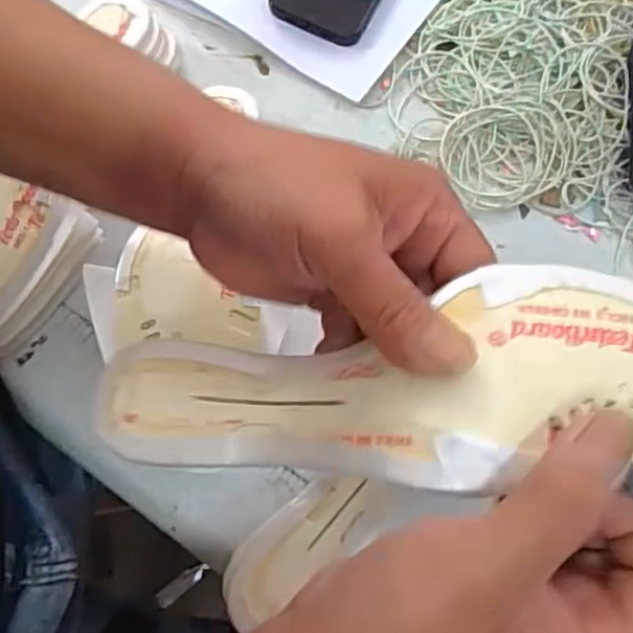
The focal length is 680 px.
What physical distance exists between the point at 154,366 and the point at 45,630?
9.01 inches

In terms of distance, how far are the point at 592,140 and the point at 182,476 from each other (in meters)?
0.351

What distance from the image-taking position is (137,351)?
0.299m

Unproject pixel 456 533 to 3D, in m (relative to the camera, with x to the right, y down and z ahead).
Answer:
(0.041, 0.063, 0.198)

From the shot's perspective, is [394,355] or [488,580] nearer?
[488,580]

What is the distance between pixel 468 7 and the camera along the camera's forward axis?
0.498 metres

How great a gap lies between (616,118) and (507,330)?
296mm

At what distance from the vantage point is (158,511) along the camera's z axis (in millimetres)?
406

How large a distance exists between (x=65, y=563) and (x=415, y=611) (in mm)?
317

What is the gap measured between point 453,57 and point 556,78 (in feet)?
0.248

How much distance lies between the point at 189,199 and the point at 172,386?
81mm

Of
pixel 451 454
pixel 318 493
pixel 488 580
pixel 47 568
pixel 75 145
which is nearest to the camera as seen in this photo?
pixel 488 580

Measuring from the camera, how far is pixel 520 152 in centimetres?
46.7

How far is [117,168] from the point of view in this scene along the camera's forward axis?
26.5 cm

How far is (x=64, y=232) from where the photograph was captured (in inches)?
15.27

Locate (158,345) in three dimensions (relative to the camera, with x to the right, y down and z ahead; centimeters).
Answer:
(-6.7, 1.2, 29.7)

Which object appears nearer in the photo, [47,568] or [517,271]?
[517,271]

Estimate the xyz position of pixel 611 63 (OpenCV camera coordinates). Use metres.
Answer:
(0.210, -0.180, 0.462)

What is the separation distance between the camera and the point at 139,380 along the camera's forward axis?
0.293 metres

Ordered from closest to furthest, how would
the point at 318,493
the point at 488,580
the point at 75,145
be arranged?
the point at 488,580 → the point at 75,145 → the point at 318,493

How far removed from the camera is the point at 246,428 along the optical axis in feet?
0.895

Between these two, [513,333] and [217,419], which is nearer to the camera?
[513,333]

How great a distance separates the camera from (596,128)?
458mm
